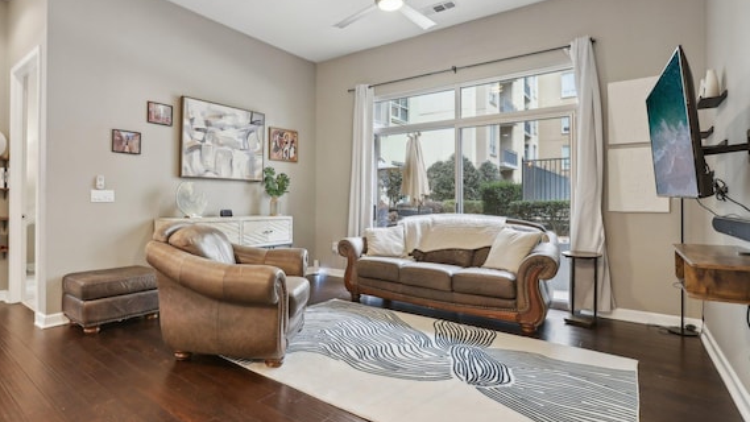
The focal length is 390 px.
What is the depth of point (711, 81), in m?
2.656
